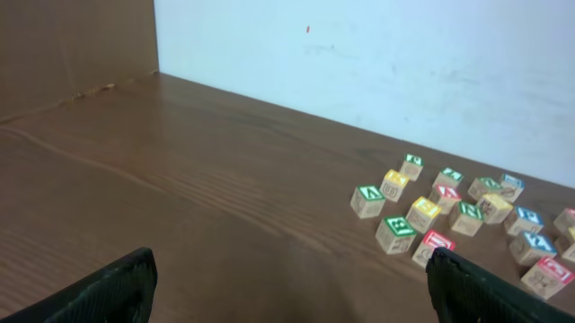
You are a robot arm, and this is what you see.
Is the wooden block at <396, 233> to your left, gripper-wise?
No

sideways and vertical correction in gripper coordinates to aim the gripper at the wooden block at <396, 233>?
Go 11.9 cm to the right and 14.2 cm down.

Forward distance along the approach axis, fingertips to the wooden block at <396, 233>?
The wooden block at <396, 233>: 18.5 cm.

